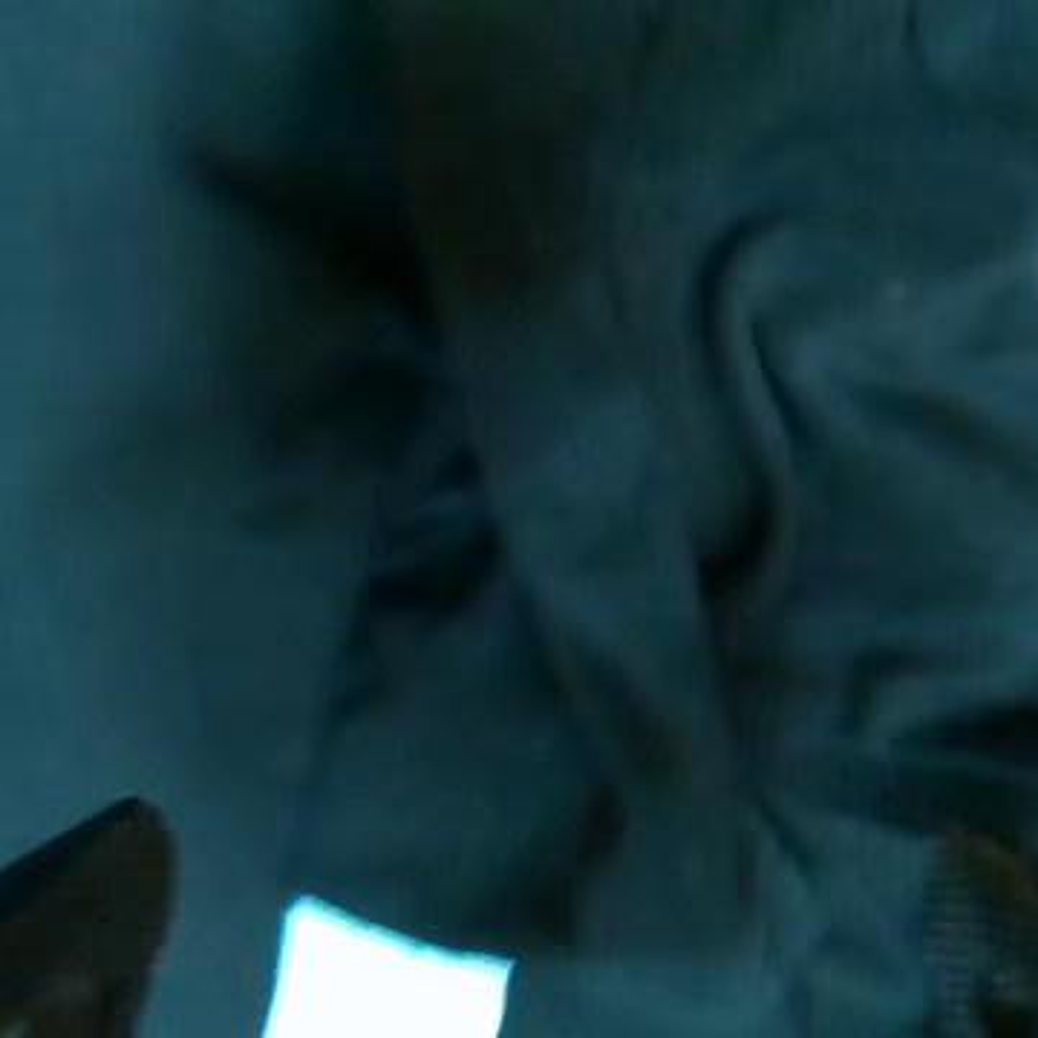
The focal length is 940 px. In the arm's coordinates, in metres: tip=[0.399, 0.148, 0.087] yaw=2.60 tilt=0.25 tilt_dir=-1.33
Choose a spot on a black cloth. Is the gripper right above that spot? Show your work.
Black cloth: pixel (364, 422)
Where the gripper would land: (627, 595)
Offset right in the image ≈ -0.051 m
Offset up in the image ≈ 0.028 m
Image right, in the arm's axes = (cos(yaw), sin(yaw)) = (cos(2.60), sin(2.60)) = (-0.857, 0.516)
Image up, in the arm's axes = (-sin(yaw), cos(yaw)) = (-0.516, -0.857)
Move = offset right * image right + offset up * image up = -0.051 * (-0.857, 0.516) + 0.028 * (-0.516, -0.857) = (0.029, -0.050) m
New position = tip + move = (0.399, 0.148) + (0.029, -0.050) = (0.428, 0.098) m
Distance to move = sqrt(0.029^2 + (-0.050)^2) = 0.058 m
Lined up (within 0.02 m)? 0.058 >= 0.02, so no
